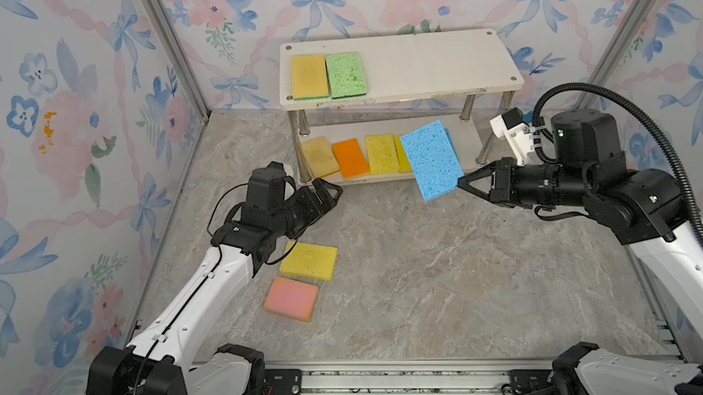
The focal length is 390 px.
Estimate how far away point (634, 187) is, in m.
0.435
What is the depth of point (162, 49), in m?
1.042
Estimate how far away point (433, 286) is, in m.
0.889
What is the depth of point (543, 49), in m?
1.099
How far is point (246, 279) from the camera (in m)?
0.567
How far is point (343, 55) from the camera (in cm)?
82.5
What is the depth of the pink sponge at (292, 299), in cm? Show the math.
Real size ≈ 11.1 cm
Edges: (268, 293), (315, 305)
Size in the image = √((315 - 268)² + (305 - 293)²) = 49 px
Distance from the camera = focal length · real size / size in the image = 390 · 11.1 / 49 = 88.3 cm
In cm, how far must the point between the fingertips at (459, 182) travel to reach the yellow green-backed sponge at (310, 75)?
36.9
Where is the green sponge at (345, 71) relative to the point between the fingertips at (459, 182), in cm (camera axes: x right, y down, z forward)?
-19.5, -21.3, 15.8
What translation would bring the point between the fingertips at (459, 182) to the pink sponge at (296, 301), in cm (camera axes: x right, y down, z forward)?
-30.6, 27.5, 21.7
